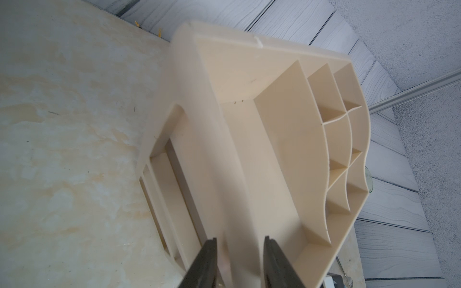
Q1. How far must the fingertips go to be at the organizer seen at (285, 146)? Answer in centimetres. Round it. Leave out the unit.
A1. 9

